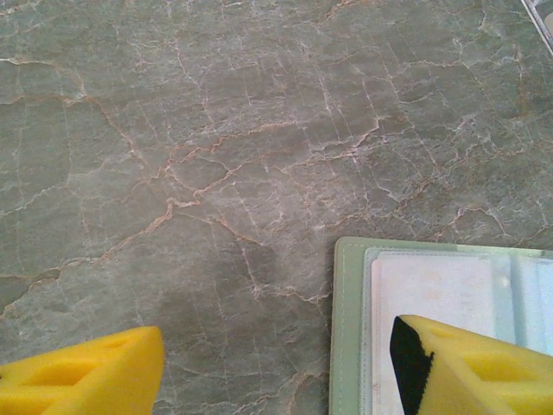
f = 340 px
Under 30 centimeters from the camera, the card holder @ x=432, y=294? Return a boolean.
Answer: true
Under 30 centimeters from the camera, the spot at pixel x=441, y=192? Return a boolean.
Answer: true
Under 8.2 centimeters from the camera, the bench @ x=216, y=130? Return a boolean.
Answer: false
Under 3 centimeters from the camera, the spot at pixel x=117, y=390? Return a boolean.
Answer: false
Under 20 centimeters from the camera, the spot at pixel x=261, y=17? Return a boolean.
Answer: true
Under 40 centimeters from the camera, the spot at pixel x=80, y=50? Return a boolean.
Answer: true
